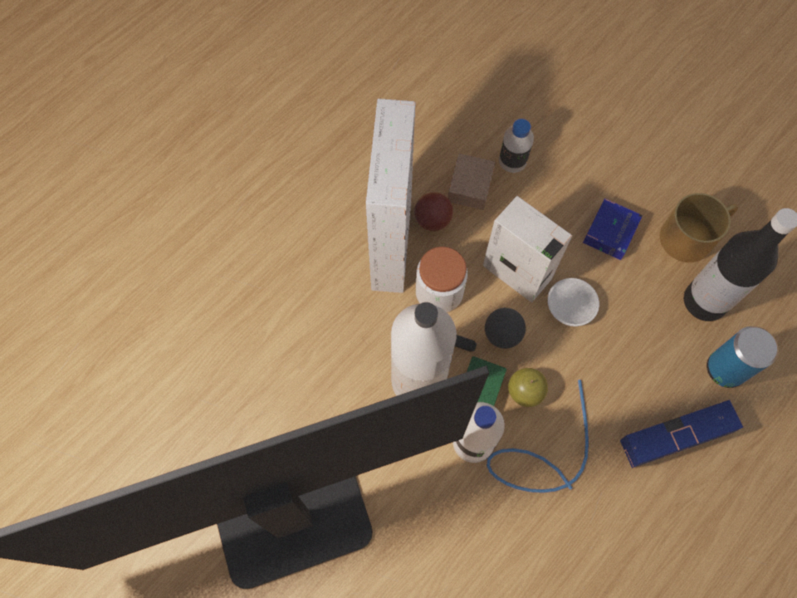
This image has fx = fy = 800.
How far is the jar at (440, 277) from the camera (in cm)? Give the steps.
Real size ~ 7.7 cm
Endpoints: (417, 272), (465, 283)
Size in the image = sqrt((465 - 417)**2 + (283 - 272)**2) = 49 px
Distance from the camera = focal length * real size / size in the image = 800 * 7.7 / 49 = 125.7 cm
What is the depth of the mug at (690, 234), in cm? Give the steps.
Real size ~ 12.0 cm
Endpoints: (674, 258), (715, 198)
Size in the image = sqrt((715 - 674)**2 + (258 - 198)**2) = 73 px
Distance from the camera = focal length * real size / size in the image = 800 * 12.0 / 73 = 131.5 cm
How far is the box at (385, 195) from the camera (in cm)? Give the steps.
Real size ~ 5.8 cm
Endpoints: (367, 194), (410, 197)
Size in the image = sqrt((410 - 367)**2 + (197 - 194)**2) = 43 px
Distance from the camera = focal length * real size / size in the image = 800 * 5.8 / 43 = 107.9 cm
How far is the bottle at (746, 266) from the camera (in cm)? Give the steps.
Real size ~ 7.3 cm
Endpoints: (724, 245), (761, 281)
Size in the image = sqrt((761 - 724)**2 + (281 - 245)**2) = 52 px
Distance from the camera = focal length * real size / size in the image = 800 * 7.3 / 52 = 112.3 cm
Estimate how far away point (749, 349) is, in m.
1.19
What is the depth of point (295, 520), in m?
1.09
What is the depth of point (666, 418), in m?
1.27
